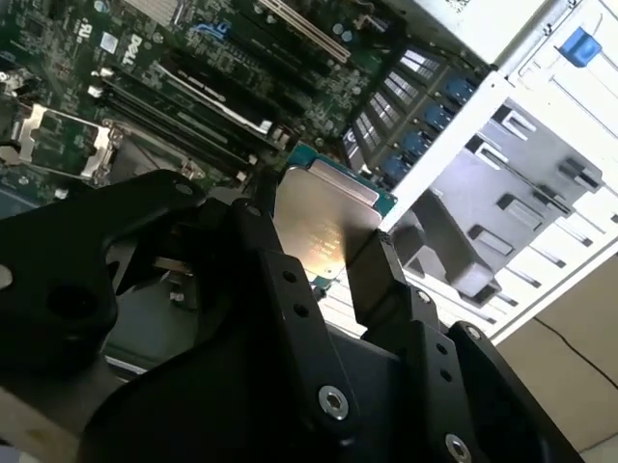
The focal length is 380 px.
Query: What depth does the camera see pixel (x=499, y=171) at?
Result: 16.2 in
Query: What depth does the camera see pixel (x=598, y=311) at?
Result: 65.8 in
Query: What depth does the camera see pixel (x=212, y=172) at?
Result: 15.0 in
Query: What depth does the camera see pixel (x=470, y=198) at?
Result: 16.8 in
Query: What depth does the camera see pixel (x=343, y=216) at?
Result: 5.8 in
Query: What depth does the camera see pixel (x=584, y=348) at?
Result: 71.1 in
